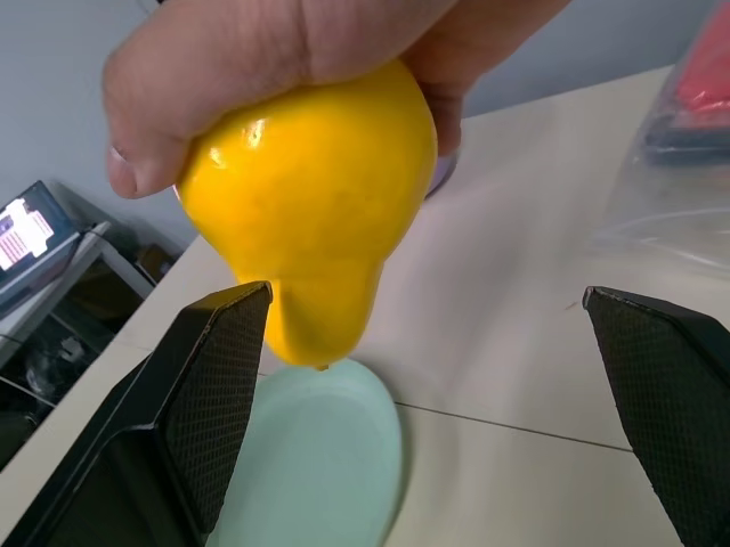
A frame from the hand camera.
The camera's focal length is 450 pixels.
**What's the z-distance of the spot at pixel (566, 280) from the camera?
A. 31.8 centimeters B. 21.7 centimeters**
A.

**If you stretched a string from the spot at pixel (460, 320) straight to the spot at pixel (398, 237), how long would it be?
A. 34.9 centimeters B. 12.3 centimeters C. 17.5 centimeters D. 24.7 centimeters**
D.

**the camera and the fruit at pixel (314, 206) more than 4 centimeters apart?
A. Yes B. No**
A.

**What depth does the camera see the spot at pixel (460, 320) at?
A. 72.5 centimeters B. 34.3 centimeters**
B.

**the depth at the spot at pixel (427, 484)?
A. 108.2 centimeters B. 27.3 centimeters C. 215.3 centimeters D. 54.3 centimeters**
B.

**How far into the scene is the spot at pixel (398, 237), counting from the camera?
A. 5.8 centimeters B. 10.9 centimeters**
B.

